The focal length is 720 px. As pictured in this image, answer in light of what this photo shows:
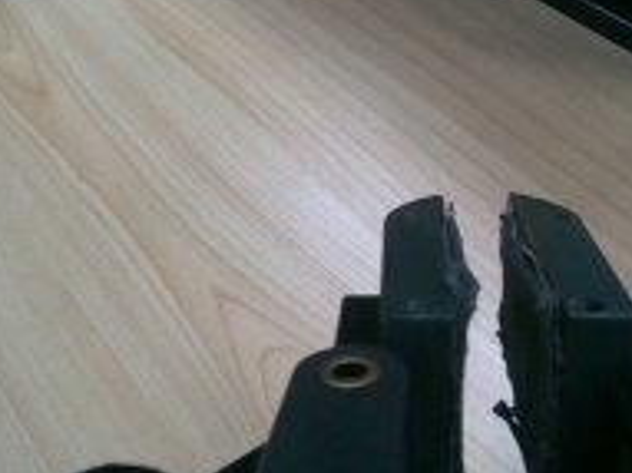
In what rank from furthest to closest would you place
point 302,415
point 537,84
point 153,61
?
point 153,61, point 537,84, point 302,415

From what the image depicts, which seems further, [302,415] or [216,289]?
[216,289]

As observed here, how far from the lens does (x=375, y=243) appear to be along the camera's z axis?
0.258m

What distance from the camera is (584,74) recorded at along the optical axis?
0.276 meters

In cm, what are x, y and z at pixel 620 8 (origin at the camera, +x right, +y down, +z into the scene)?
(12.3, -9.2, 27.4)

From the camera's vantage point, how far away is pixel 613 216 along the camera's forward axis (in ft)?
0.792

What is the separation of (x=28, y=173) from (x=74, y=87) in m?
0.047

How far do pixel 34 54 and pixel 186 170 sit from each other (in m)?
0.113

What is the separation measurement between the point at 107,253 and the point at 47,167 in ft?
0.183

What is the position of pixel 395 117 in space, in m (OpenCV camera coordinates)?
(0.033, -0.048, 0.286)

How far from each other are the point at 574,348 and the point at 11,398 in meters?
0.233

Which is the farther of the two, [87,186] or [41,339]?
[87,186]

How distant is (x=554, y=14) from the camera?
295mm

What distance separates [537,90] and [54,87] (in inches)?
8.37

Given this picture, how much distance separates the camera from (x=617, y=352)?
0.071 meters

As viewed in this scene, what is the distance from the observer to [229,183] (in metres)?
0.287

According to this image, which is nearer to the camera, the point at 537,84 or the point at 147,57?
the point at 537,84

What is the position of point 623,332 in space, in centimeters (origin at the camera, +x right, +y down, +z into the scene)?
(3.2, 1.0, 7.0)

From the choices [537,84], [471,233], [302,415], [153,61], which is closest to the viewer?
[302,415]

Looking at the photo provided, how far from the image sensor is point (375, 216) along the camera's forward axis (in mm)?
264

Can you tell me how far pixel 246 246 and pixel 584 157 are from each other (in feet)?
0.424

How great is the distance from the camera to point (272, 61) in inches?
12.46

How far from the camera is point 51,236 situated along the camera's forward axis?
0.293 metres
